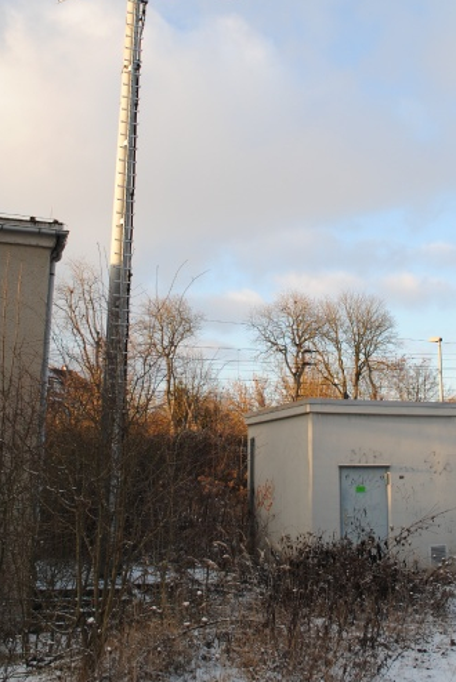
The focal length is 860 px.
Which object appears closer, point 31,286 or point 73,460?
point 73,460

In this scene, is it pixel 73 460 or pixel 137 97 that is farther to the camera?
pixel 137 97

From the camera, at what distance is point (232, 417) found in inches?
1158

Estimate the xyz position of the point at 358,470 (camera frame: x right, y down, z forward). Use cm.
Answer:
(212, 208, 1398)

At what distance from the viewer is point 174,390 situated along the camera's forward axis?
21.2 m

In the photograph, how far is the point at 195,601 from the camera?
947cm

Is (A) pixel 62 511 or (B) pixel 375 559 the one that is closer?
(A) pixel 62 511

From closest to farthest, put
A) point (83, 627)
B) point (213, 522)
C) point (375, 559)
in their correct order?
point (83, 627)
point (375, 559)
point (213, 522)

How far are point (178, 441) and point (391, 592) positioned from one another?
120 inches

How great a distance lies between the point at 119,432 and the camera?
27.3 ft

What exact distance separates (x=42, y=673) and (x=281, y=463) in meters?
7.76

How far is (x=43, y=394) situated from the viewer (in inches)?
388

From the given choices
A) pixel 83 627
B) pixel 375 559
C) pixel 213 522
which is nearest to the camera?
pixel 83 627

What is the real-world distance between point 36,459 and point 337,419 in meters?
6.38

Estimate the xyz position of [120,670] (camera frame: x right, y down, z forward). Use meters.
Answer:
(-0.91, 2.82, 7.69)

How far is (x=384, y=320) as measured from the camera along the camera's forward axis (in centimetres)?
4540

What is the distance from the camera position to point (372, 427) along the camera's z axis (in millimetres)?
14126

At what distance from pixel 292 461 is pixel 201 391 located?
38.5ft

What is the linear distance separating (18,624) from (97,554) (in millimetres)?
1237

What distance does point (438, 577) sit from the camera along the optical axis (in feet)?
37.5

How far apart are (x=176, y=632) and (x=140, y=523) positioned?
1065mm

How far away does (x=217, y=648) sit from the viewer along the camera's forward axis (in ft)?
29.1

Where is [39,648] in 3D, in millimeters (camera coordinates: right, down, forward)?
(-1789, 2919, 8566)
